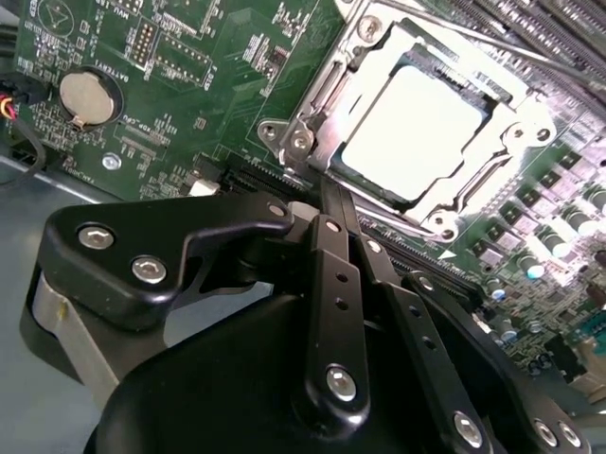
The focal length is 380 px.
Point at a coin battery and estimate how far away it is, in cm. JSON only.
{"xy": [87, 97], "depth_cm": 14.1}
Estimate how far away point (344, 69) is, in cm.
13.2
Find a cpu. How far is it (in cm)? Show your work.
Location: (411, 132)
Opposite edges: (381, 186), (448, 87)
Size in the image = sqrt((448 - 381)**2 + (186 - 87)**2) = 120 px
True size ~ 4.4 cm
Depth = focal length * true size / size in the image = 380 * 4.4 / 120 = 13.9 cm
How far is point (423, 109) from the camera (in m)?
0.14
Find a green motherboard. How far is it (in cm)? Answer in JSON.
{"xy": [190, 56], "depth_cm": 13.8}
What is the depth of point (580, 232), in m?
0.16
